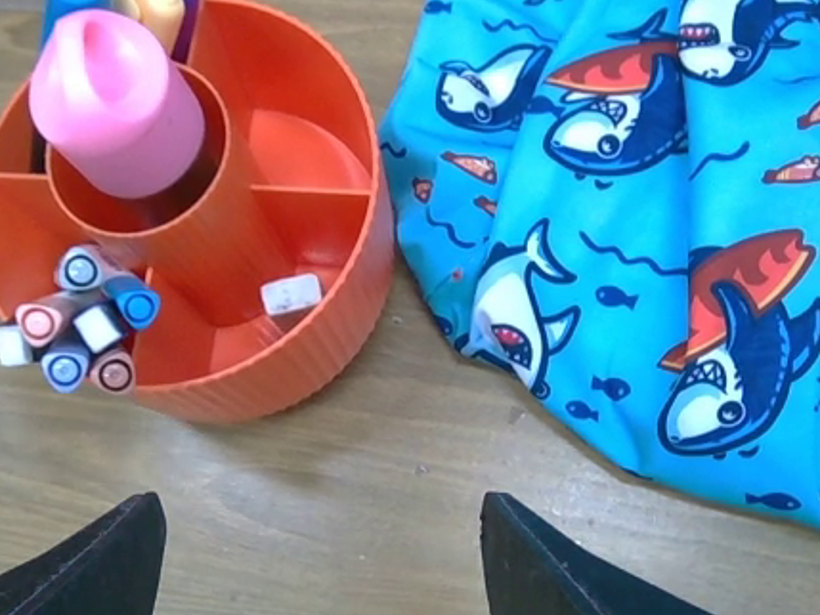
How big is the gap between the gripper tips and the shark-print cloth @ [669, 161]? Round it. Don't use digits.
Twenty-three centimetres
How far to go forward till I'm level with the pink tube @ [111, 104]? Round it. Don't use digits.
Eleven centimetres
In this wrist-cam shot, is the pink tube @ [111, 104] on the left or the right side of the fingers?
Left
